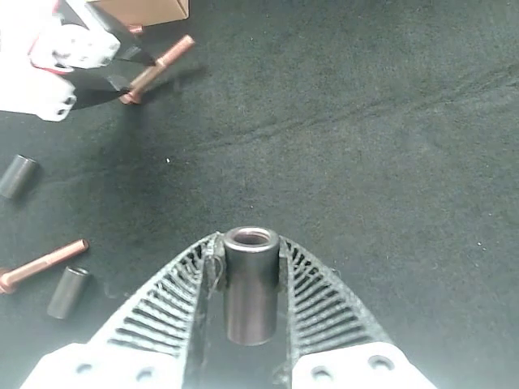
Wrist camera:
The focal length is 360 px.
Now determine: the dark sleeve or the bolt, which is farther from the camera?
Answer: bolt
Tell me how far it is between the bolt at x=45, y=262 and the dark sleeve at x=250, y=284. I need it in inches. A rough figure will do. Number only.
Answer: 8
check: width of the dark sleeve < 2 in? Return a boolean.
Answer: true
